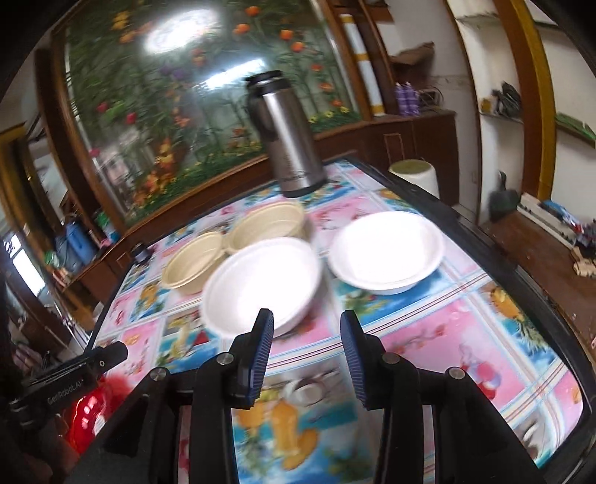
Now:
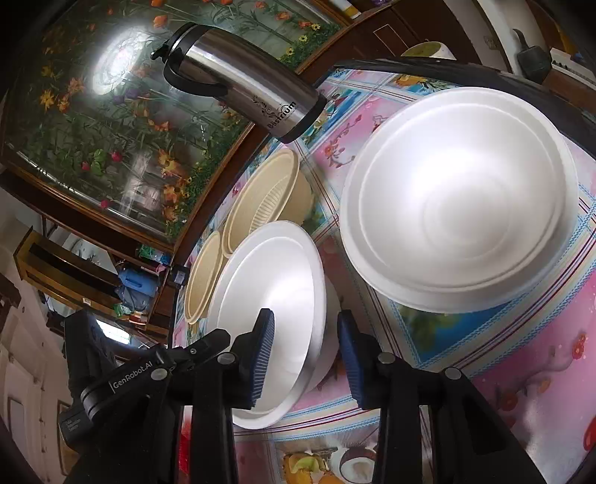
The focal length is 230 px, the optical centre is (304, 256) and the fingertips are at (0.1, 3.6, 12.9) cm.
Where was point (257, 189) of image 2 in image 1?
[266, 217]
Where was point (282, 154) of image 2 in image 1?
[291, 205]
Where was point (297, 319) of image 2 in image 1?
[282, 300]
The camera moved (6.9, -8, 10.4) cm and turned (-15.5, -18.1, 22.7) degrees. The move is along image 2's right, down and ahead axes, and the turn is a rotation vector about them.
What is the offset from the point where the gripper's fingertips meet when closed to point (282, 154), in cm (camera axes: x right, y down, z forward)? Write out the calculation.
In image 1: (291, 205)
Lens distortion: small
Without the rotation = (291, 205) rotated by (15.5, 18.1, -22.7) degrees = (331, 128)
Shift in x = 331 − 282 = 49 px
Pixels from centre = 331 − 304 = 27 px
Depth = (focal length × move right − pixels from centre × move ahead) ÷ shift = (230 × 6.9 − 27 × 10.4) ÷ 49 = (1587 − 280.8) ÷ 49 = 1306.2 ÷ 49 = 26.7 cm
Right of the camera ≈ -2.7 cm
Down from the camera ≈ -12.8 cm
Offset = (right, down, depth) − fingertips = (-2.7, -12.8, 26.7) − (0.1, 3.6, 12.9) = (-2.8, -16.4, 13.8) cm
Is that point where the fingertips would close? no
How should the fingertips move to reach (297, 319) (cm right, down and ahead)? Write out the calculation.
In image 1: (282, 300)
Lens distortion: small
Without the rotation = (282, 300) rotated by (15.5, 18.1, -22.7) degrees = (361, 229)
Shift in y = 229 − 319 = -90 px
Pixels from centre = 229 − 256 = -27 px
Depth = (focal length × move down − pixels from centre × move ahead) ÷ shift = (230 × (-8) − (-27) × 10.4) ÷ (-90) = (-1840 − (-280.8)) ÷ (-90) = -1559.2 ÷ (-90) = 17.3 cm
Right of the camera ≈ -0.5 cm
Down from the camera ≈ 4.9 cm
Offset = (right, down, depth) − fingertips = (-0.5, 4.9, 17.3) − (0.1, 3.6, 12.9) = (-0.6, 1.3, 4.4) cm
Is that point where the fingertips would close? no
